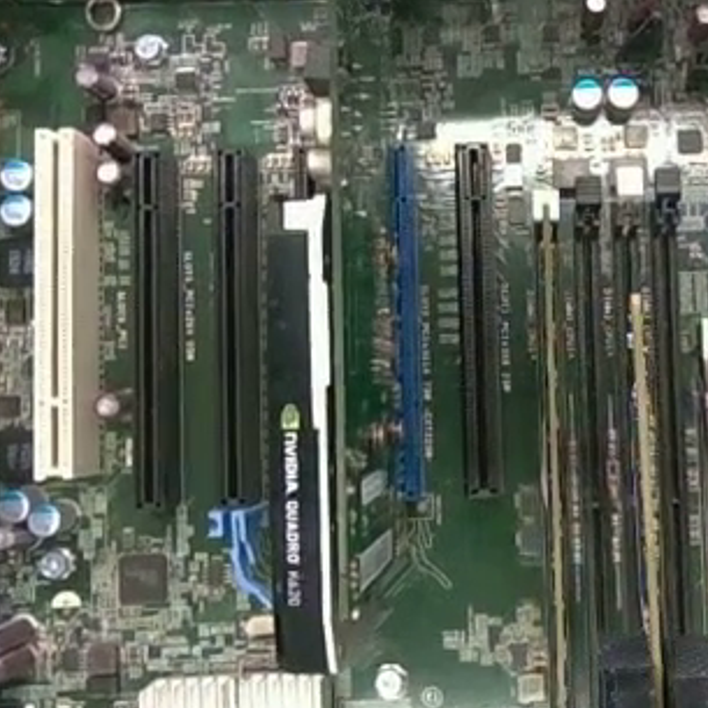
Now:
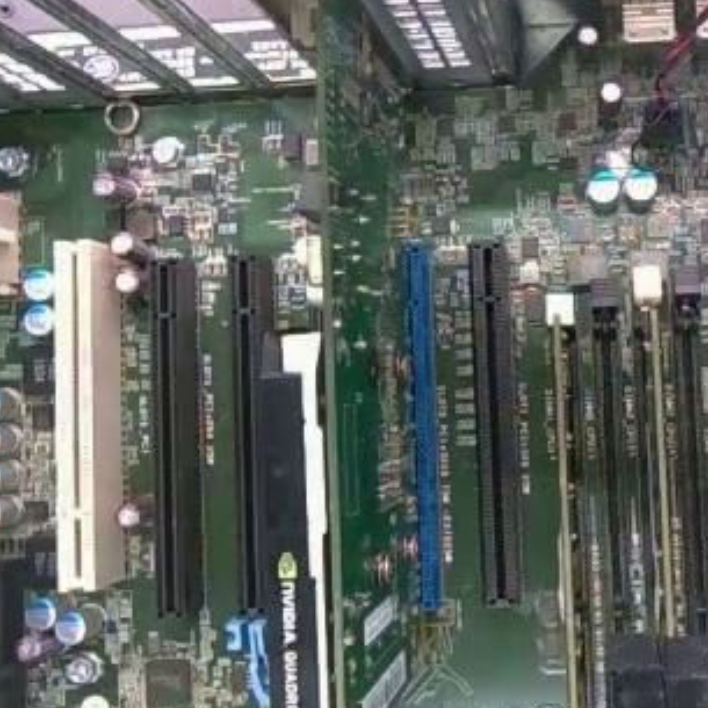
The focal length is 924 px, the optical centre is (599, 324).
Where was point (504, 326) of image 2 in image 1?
[489, 226]
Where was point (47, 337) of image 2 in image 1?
[25, 227]
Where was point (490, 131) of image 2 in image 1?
[476, 40]
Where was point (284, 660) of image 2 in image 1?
[285, 510]
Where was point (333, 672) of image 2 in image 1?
[334, 520]
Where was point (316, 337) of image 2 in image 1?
[322, 199]
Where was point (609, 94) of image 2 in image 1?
[594, 3]
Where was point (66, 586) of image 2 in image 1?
[42, 474]
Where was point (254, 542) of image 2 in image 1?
[236, 432]
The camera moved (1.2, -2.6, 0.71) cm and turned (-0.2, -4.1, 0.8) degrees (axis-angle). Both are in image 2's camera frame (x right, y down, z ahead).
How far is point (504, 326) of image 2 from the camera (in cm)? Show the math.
Same point in image 1: (489, 226)
Lens distortion: small
With the camera's turn undone = (489, 226) rotated by (0.2, 4.1, -0.8) degrees = (554, 224)
Parallax in y = 224 - 326 = -102 px
Pixels from centre = 224 - 324 = -100 px
Depth = (focal length * move down - pixels from centre * move ahead) / parallax = (924 * (-2.6) - (-100) * 0.71) / (-102) = (-2402.4 - (-71)) / (-102) = -2331.4 / (-102) = 22.9 cm
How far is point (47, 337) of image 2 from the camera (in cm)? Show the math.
Same point in image 1: (25, 227)
Lens distortion: too large to triangulate
Depth by eye: about 23.3 cm
